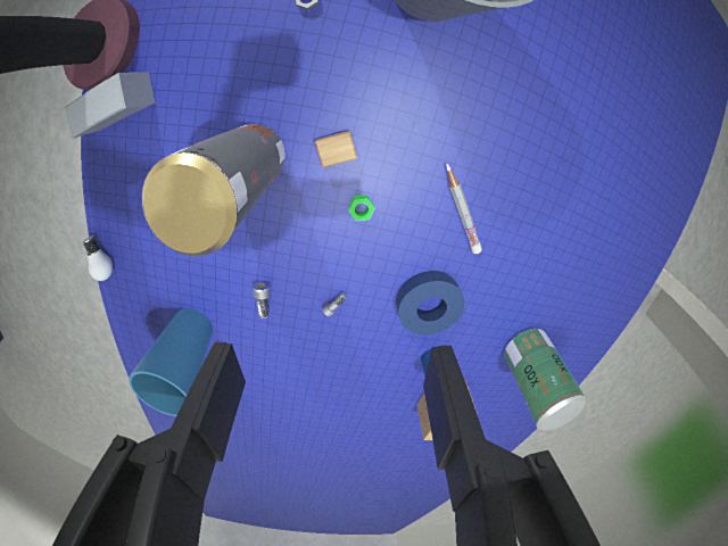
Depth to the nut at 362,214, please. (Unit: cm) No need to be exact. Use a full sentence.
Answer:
The nut at 362,214 is at a depth of 27 cm.
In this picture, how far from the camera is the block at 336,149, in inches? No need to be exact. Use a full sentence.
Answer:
The estimated depth of the block at 336,149 from the camera is 9 in.
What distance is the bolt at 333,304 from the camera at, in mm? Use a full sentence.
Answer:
The camera sees the bolt at 333,304 at a depth of 316 mm.
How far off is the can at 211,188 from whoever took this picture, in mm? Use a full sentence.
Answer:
The depth of the can at 211,188 is 123 mm.
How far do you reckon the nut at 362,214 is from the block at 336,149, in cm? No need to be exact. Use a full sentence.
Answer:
The segment joining the nut at 362,214 and the block at 336,149 has a length of 6 cm.
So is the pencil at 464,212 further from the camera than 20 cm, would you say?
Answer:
Yes
